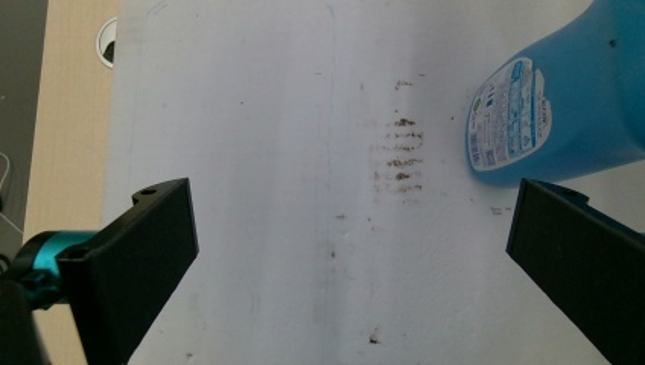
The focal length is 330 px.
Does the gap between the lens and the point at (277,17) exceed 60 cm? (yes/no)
No.
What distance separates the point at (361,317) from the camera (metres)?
Approximately 0.269 m.
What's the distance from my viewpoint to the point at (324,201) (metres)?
Approximately 0.279 m.
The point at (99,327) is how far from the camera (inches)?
Approximately 2.4 in.
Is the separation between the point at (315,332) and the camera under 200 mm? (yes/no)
No.
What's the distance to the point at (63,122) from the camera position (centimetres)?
Approximately 32.7 cm.
